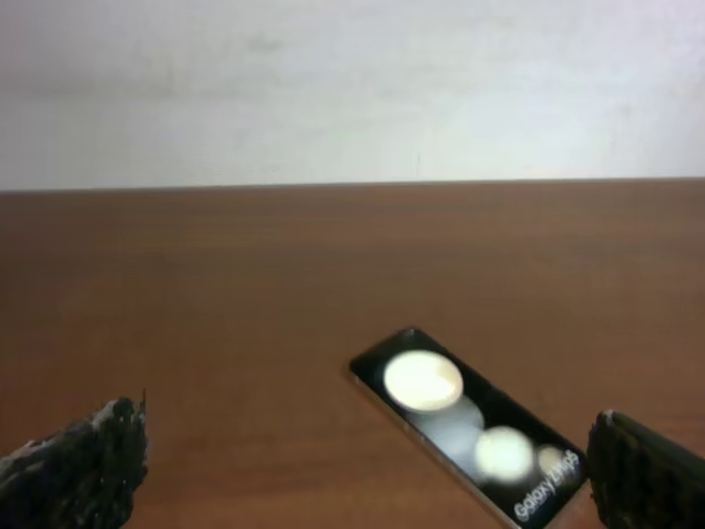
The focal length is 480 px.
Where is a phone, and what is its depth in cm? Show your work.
Location: (513, 460)
Edge pixels: (366, 351), (564, 503)
Span in pixels = √((564 − 366)² + (503 − 351)²) = 250 px
Actual span ≈ 16.5 cm
Distance = focal length × actual span / span in pixels = 480 × 16.5 / 250 = 31.7 cm
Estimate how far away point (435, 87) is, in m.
0.576
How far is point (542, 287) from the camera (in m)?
0.453
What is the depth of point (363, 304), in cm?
42.4
